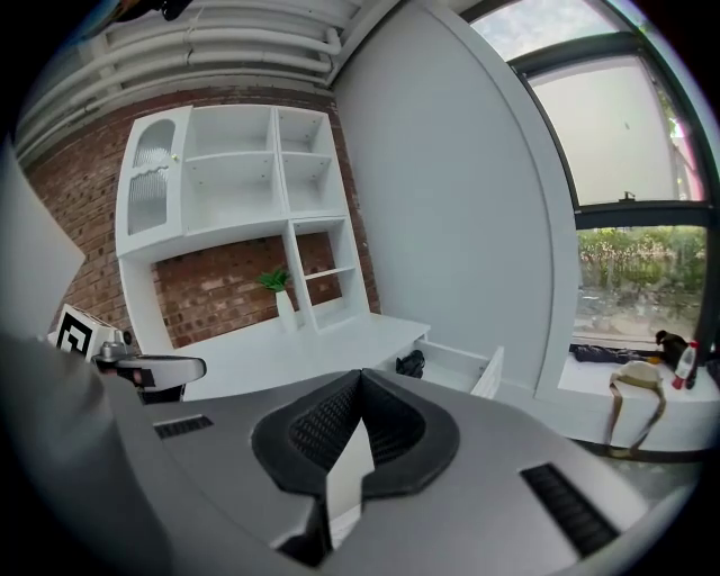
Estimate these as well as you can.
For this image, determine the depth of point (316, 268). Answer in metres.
about 1.050 metres

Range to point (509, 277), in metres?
about 0.568 metres

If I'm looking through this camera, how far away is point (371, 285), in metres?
about 1.288 metres

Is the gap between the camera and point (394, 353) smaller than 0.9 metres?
yes

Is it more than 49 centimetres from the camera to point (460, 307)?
yes

